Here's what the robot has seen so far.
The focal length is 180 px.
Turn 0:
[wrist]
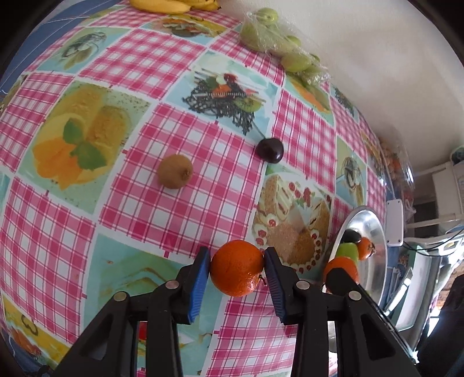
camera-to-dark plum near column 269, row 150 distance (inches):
6.4
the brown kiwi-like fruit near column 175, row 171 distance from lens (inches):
4.6
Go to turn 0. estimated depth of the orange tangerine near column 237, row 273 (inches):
4.0
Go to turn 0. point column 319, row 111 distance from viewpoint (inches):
9.6
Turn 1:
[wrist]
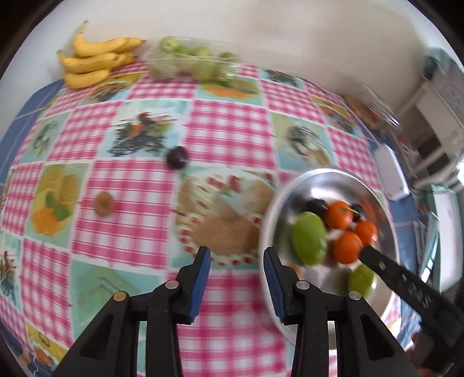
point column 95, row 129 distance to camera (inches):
7.5
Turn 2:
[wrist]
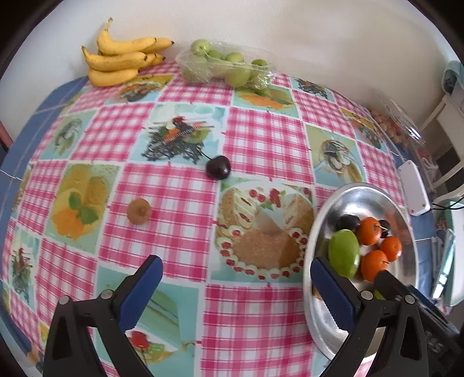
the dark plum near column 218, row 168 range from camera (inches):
7.2
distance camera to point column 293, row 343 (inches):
5.3
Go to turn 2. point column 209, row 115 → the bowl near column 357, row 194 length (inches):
9.1
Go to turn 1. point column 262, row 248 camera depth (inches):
5.7
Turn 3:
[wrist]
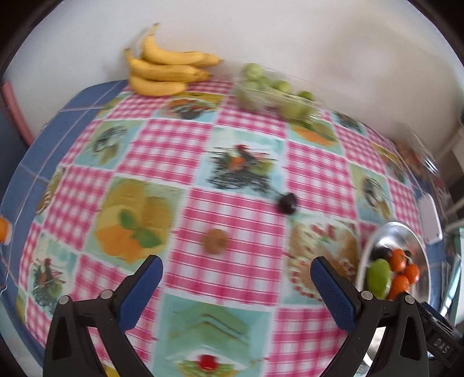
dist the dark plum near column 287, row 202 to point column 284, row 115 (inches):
7.5
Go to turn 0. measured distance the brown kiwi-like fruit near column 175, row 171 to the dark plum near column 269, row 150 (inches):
3.6
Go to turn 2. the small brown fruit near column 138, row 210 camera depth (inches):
5.9
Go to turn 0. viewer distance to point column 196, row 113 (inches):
6.0
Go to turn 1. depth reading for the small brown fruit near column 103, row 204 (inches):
5.6
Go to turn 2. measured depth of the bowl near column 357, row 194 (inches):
7.4
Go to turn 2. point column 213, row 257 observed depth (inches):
6.4
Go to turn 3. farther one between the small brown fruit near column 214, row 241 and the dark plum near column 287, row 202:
dark plum
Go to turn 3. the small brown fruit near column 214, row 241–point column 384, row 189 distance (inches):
13.1
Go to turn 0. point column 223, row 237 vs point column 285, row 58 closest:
point column 223, row 237
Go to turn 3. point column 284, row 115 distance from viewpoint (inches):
11.4
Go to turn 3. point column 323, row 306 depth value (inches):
6.4
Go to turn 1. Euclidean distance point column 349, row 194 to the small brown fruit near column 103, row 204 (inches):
12.0
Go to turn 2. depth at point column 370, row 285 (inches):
6.6
